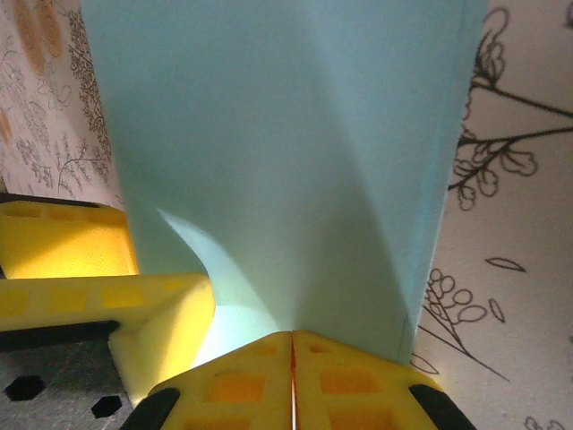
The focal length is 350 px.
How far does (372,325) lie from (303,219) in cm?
2.7

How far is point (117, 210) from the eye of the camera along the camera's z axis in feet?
0.447

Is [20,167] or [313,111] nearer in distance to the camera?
[313,111]

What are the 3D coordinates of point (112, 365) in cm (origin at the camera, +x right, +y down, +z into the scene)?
(-3.7, 3.2, 7.3)

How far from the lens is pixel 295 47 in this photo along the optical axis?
0.064 metres

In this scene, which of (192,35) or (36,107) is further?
(36,107)

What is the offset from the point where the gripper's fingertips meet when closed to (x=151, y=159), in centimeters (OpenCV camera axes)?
(-4.3, -5.3, 1.4)

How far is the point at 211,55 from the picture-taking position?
3.14 inches

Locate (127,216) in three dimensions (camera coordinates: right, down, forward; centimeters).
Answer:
(-5.6, 0.1, 12.1)

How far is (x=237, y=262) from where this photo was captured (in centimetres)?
10.0

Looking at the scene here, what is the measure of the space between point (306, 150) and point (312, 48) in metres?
0.019

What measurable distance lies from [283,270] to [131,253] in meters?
0.072

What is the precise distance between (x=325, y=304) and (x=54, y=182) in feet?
0.809

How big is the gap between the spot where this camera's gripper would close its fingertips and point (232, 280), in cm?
2.7

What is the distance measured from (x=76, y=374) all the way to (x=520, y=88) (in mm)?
90

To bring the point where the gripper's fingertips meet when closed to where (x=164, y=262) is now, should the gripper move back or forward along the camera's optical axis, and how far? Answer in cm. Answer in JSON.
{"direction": "forward", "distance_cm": 2.7}

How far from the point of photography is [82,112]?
159mm

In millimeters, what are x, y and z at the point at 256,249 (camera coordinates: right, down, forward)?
(-9, 9, 92)

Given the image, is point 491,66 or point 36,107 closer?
point 491,66

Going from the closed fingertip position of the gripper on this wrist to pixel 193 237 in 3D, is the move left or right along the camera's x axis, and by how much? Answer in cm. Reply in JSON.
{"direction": "left", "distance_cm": 3.1}

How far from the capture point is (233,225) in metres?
0.096

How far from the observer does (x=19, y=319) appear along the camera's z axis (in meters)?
0.069

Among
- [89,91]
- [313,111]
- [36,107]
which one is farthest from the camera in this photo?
[36,107]

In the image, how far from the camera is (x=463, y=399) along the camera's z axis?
6.2 centimetres

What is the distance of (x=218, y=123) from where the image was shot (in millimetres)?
86

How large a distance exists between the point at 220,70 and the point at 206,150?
0.84 inches

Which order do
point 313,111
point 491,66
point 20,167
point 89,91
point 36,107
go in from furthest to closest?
point 20,167 > point 36,107 > point 89,91 > point 313,111 > point 491,66
